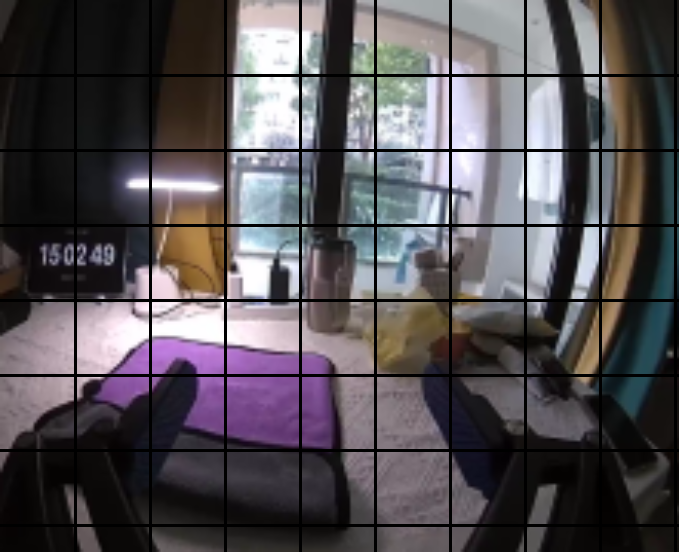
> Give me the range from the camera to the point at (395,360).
about 18.5 inches
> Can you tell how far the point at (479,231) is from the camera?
about 88.2 inches
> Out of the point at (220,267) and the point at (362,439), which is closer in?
the point at (362,439)
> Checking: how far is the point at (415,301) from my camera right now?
about 17.6 inches
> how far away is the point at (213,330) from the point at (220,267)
about 6.3 inches
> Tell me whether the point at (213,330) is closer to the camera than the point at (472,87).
yes
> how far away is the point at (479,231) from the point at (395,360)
about 81.9 inches
